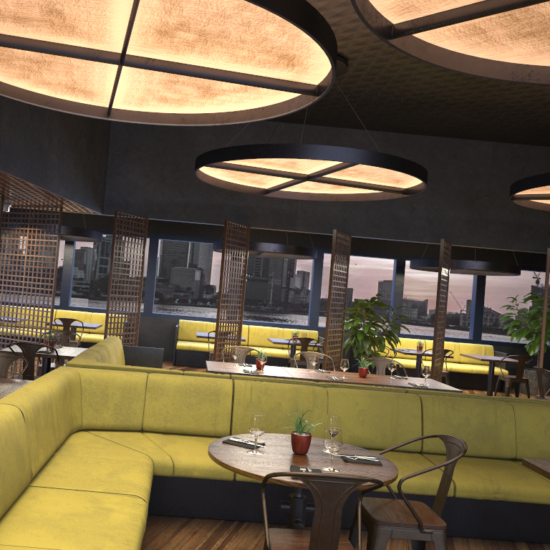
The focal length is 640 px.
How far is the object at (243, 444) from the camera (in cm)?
357.9
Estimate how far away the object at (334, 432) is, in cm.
357.6
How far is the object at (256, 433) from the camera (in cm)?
341.0
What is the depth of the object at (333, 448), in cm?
319.8
